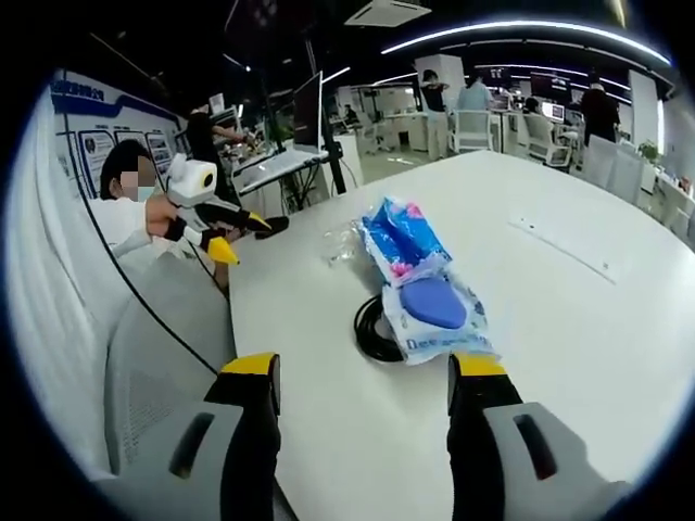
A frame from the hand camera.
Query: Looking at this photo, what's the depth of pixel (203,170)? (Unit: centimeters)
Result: 27.0 centimeters
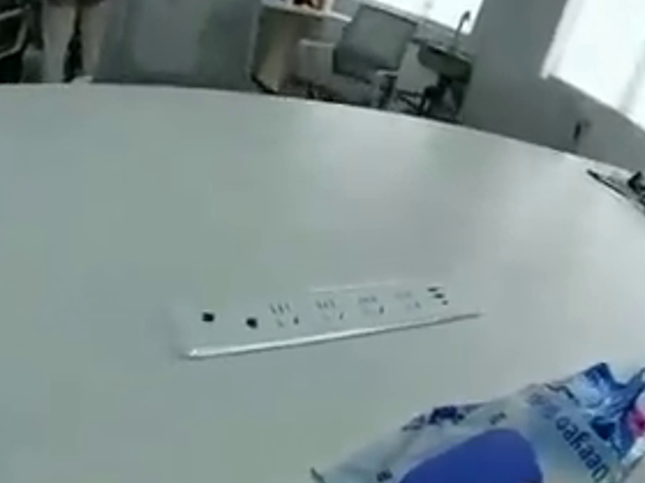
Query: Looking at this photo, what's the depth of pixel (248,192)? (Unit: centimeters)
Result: 53.7 centimeters
